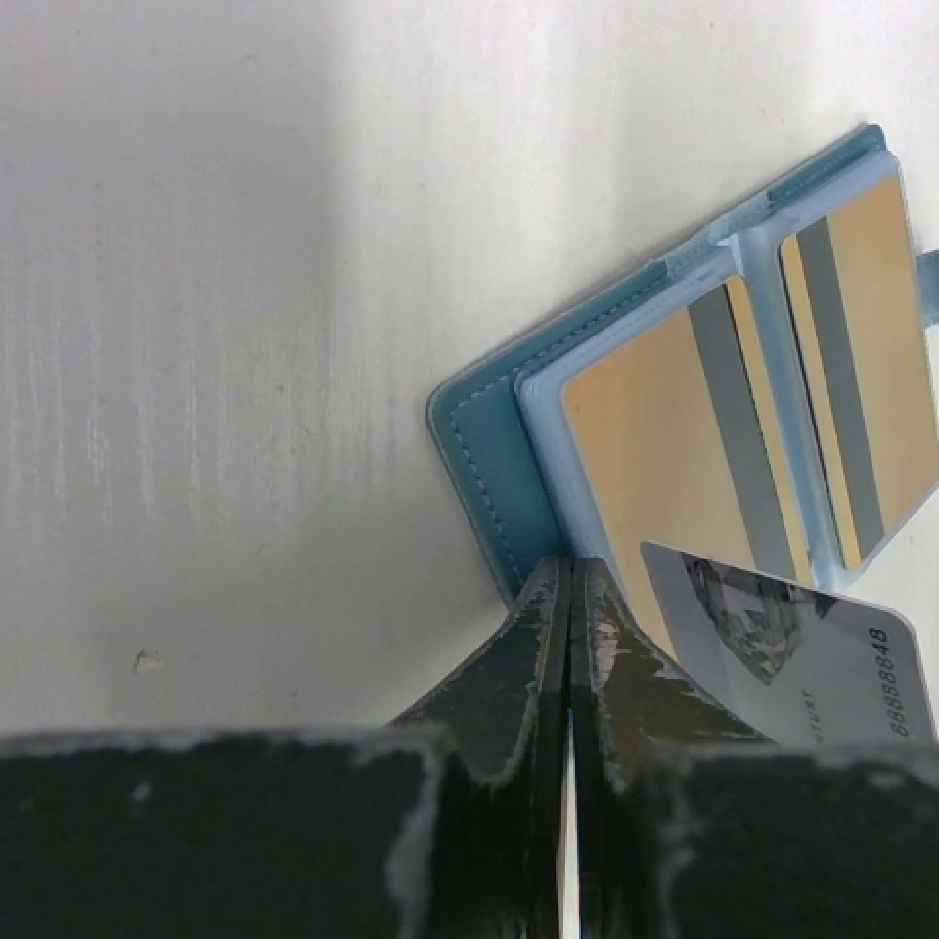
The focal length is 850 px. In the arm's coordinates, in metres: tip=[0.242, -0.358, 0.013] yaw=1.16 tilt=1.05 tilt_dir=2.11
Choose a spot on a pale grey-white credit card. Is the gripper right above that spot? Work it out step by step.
Pale grey-white credit card: at (803, 656)
Where the gripper would land: (571, 577)
Offset right in the image ≈ 0.000 m
Offset up in the image ≈ -0.004 m
Image right, in the arm's axes = (cos(yaw), sin(yaw)) = (cos(1.16), sin(1.16)) = (0.399, 0.917)
Image up, in the arm's axes = (-sin(yaw), cos(yaw)) = (-0.917, 0.399)
Move = offset right × image right + offset up × image up = 0.000 × (0.399, 0.917) + (-0.004) × (-0.917, 0.399) = (0.004, -0.002) m
New position = tip + move = (0.242, -0.358) + (0.004, -0.002) = (0.246, -0.360) m
Length of the move = √(0.004² + (-0.002)²) = 0.004 m
Lined up (within 0.02 m)? 0.004 < 0.02, so yes
